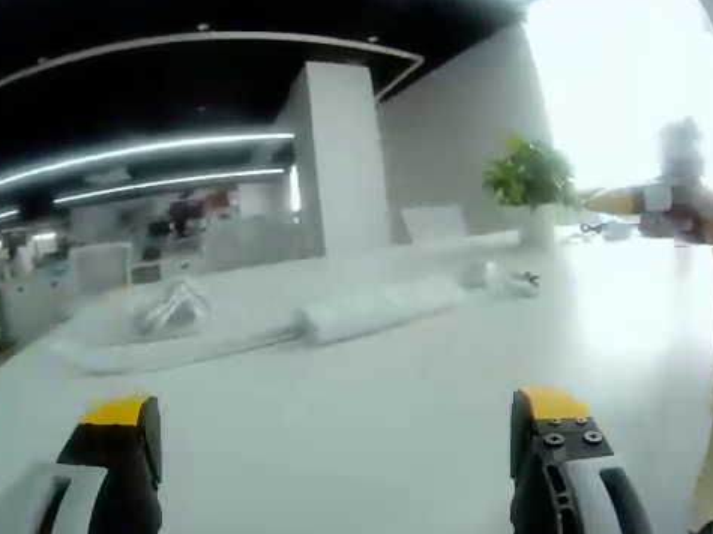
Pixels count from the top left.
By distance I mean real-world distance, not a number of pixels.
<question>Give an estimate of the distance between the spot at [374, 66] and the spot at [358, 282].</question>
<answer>11.1 feet or so.</answer>
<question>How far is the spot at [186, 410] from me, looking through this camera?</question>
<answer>That's 0.6 feet.</answer>
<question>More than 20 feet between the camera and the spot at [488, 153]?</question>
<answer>no</answer>
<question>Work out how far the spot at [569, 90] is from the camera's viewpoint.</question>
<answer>Somewhere near 5.3 feet.</answer>
